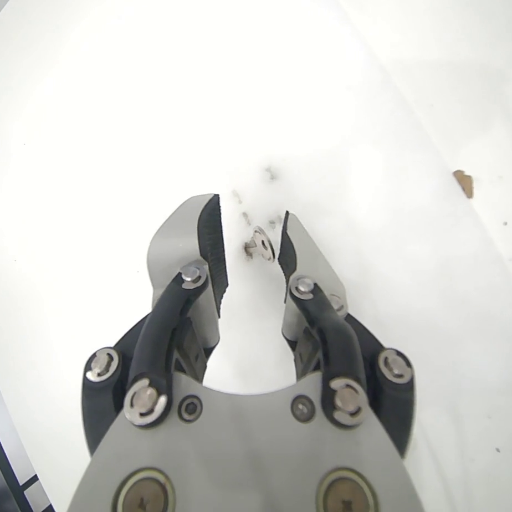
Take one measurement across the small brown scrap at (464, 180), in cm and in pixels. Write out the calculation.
Actual span ~ 1.4 cm
Opposite edges: (458, 170), (473, 193)
Span in the image = sqrt((473 - 458)**2 + (193 - 170)**2) = 27 px
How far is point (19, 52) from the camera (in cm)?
22.3
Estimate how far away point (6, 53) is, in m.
0.23
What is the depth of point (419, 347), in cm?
13.3
